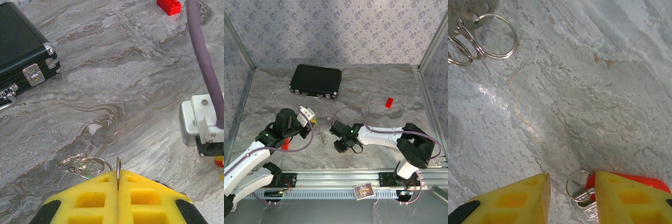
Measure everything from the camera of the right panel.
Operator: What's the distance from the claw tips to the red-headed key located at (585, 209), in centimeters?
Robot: about 3.5 cm
